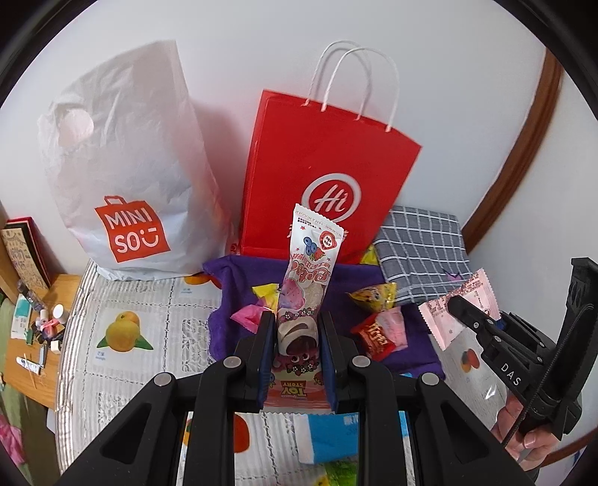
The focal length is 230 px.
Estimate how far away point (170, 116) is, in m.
0.16
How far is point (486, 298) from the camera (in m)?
0.16
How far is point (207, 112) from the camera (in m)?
0.28
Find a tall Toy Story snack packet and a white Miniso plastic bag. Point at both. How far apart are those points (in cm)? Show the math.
Tall Toy Story snack packet: pixel (316, 238), depth ≈ 12.0 cm
White Miniso plastic bag: pixel (133, 188), depth ≈ 18.9 cm
Gap across the image ≈ 19.0 cm
Depth gap = 18.9 - 12.0 = 6.9 cm
Straight-line distance = √(gap across the image² + depth gap²) = √(19.0² + 6.9²) = 20.2 cm
